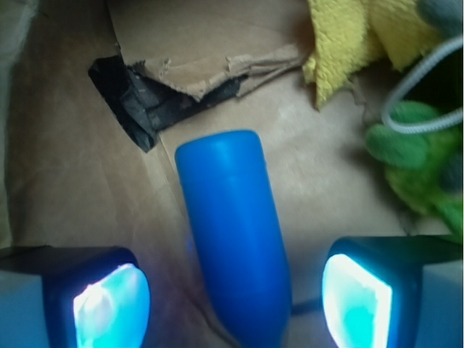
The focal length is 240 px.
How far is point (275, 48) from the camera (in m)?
0.104
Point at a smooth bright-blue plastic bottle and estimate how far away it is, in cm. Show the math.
Location: (221, 167)
Endpoints: (197, 251), (280, 233)
Apparent span = sqrt((280 - 197)^2 + (251 - 233)^2) = 85 px
Actual span ≈ 3.1 cm
Distance from the camera = focal length * actual span / apparent span = 240 * 3.1 / 85 = 8.8 cm
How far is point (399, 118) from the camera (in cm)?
7.8
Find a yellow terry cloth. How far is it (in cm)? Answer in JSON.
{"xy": [357, 32], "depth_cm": 8.5}
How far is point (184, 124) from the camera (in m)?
0.113
